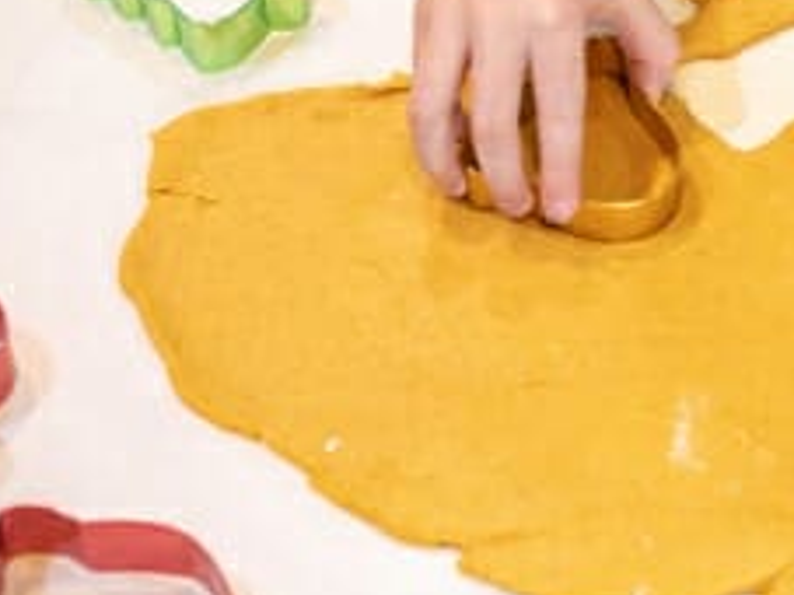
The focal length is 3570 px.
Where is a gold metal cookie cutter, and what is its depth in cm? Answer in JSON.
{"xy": [606, 155], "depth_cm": 116.3}
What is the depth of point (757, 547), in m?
1.067
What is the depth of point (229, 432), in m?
1.089
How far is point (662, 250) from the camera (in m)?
1.147
